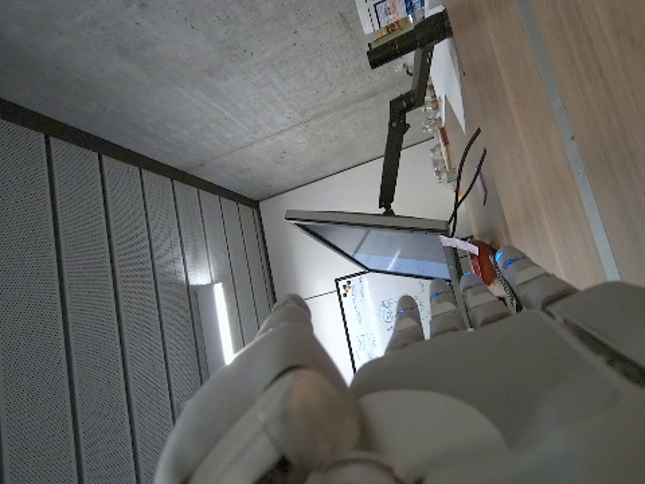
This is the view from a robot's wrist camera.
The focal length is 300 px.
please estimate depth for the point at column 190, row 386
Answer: Roughly 166.1 cm
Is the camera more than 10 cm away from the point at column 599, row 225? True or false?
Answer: True
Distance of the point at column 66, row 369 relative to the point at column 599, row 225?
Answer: Roughly 160.8 cm
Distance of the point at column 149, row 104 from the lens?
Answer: Roughly 147.8 cm
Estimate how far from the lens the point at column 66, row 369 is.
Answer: Roughly 123.6 cm
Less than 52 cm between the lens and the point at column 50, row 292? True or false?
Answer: False
